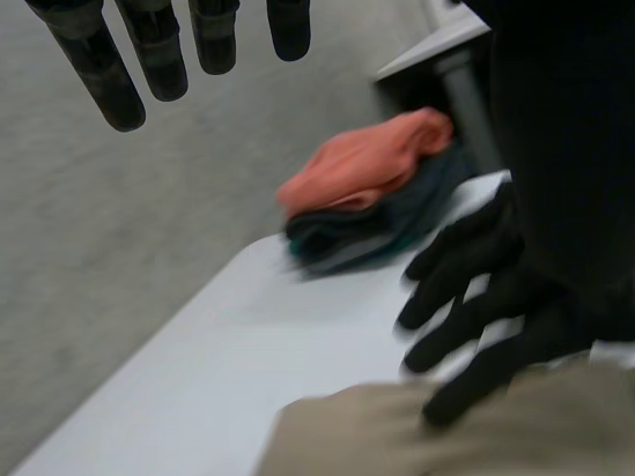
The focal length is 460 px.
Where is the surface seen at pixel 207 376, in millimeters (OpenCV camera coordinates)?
(-130, 163, 534)

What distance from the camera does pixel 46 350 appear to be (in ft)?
1.99

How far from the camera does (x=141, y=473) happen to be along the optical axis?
42.5 cm

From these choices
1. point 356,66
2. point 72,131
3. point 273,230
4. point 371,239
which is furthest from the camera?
point 356,66

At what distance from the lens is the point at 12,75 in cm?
63.4

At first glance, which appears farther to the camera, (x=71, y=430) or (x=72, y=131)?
(x=72, y=131)

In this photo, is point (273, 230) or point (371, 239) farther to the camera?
point (273, 230)

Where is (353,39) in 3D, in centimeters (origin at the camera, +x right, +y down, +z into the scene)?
(12.7, -70.5, 160.3)

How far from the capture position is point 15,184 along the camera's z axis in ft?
2.01

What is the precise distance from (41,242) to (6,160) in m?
0.12

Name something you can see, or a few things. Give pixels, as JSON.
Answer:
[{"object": "tan cloth", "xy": [511, 450]}]

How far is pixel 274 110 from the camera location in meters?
1.14

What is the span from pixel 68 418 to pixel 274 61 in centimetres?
93.9

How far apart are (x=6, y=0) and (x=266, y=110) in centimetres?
57.3

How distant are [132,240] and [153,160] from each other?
0.524 ft

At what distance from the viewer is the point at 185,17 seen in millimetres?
933

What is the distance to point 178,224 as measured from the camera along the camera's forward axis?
32.71 inches

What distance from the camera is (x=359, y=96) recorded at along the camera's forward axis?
1.56 m
